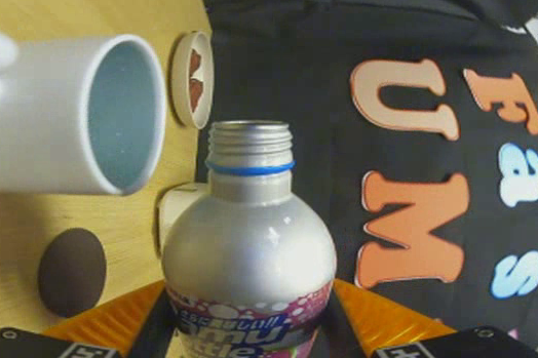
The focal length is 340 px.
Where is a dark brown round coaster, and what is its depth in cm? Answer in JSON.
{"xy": [73, 264], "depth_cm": 26.0}
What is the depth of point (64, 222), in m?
0.253
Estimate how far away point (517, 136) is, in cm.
72.5
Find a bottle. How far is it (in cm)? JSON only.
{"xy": [252, 248], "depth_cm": 10.1}
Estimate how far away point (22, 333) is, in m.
0.073
